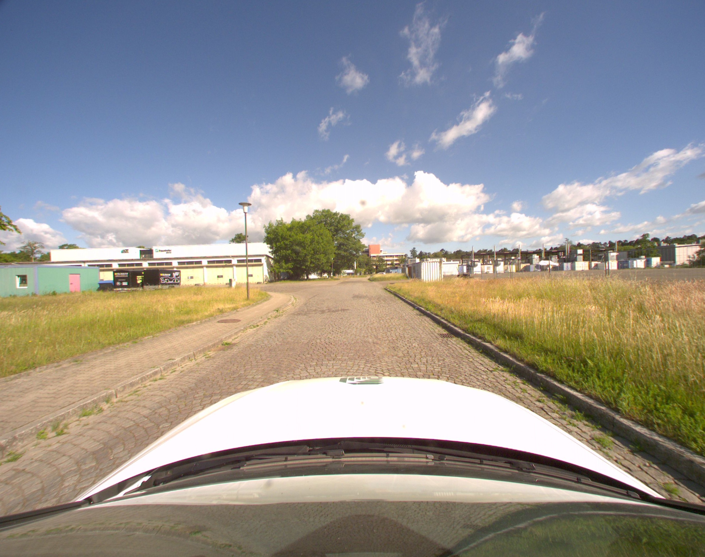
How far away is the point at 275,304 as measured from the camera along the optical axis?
1364 cm

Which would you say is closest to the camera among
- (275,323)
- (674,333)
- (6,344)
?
(674,333)

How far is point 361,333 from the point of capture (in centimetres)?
677

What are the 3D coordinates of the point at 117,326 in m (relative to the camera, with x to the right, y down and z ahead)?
(-5.91, 1.21, 6.51)

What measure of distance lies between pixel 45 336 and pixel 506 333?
30.8 feet

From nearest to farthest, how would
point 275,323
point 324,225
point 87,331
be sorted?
point 87,331 → point 275,323 → point 324,225

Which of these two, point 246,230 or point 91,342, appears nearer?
point 91,342

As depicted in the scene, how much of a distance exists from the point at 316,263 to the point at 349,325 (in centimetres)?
4531

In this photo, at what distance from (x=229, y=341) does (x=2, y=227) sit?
43.9ft

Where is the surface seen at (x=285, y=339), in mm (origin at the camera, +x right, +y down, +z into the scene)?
(-1681, 1440, 6131)

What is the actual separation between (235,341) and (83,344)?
2821mm

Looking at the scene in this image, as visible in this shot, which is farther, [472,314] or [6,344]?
[472,314]

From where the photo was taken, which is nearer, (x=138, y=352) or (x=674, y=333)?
(x=674, y=333)

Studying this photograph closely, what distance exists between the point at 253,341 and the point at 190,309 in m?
4.60

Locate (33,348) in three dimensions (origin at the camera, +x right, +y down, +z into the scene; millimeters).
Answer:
(-5928, 1287, 4832)

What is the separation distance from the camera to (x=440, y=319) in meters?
8.22

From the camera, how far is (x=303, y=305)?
13.8m

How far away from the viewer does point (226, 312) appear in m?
10.4

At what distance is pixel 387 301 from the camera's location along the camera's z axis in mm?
14353

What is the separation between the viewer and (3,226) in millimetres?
11557

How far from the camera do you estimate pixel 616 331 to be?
4.31 m

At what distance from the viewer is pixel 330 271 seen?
221 ft

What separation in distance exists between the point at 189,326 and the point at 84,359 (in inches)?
119
